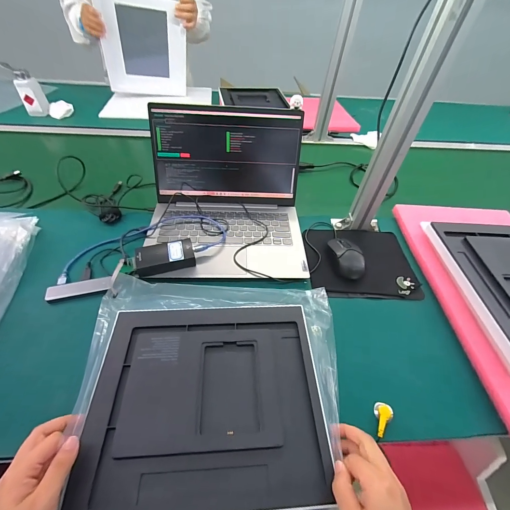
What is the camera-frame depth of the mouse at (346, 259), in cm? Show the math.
Edges: (338, 238), (355, 280)
Physical span across the line of sight ≈ 9.1 cm
Span in the image = √((355 − 338)² + (280 − 238)²) = 45 px
Focal length ≈ 270 px
Depth = focal length × physical span ÷ span in the image = 270 × 9.1 ÷ 45 = 54.6 cm
